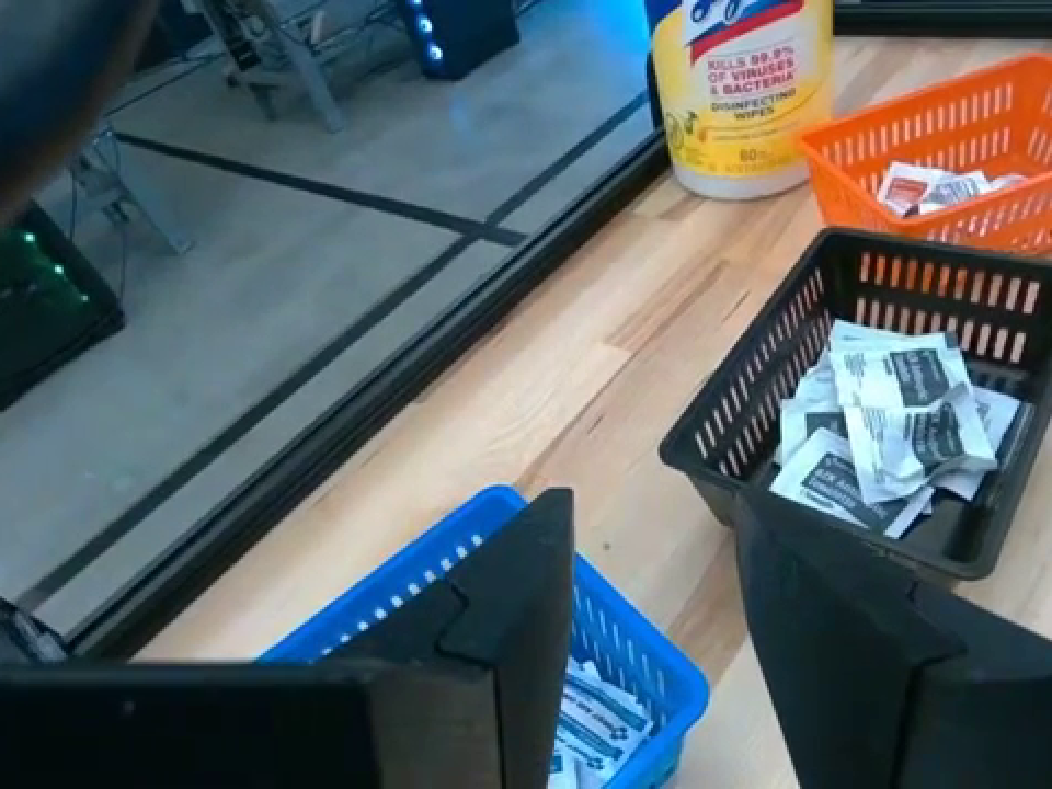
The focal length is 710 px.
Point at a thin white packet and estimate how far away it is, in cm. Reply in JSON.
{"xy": [919, 441], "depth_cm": 28.4}
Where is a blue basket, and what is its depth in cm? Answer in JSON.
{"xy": [616, 638], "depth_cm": 21.7}
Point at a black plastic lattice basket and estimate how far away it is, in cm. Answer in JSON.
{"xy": [879, 281], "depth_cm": 33.1}
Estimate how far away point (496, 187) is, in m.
2.555
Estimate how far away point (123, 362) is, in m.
2.317
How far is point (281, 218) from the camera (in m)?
2.838
